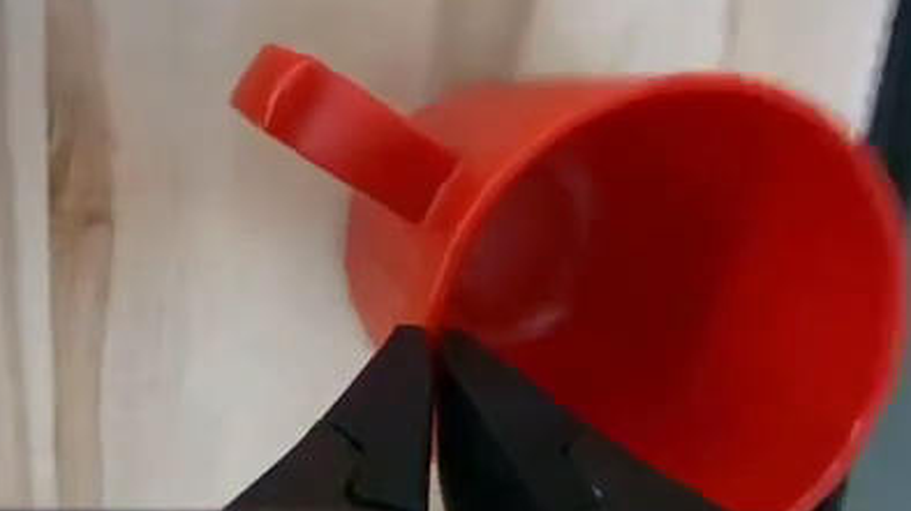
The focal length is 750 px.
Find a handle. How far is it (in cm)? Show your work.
Location: (315, 112)
Endpoints: (321, 165), (367, 93)
Apparent size = √((367 - 321)² + (165 - 93)²) = 85 px
Actual size ≈ 1.3 cm
Distance = focal length · actual size / apparent size = 750 · 1.3 / 85 = 11.5 cm
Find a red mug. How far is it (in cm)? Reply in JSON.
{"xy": [634, 225], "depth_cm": 17.6}
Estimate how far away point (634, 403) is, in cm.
16.6
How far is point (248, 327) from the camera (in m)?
0.196
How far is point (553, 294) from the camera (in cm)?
19.6
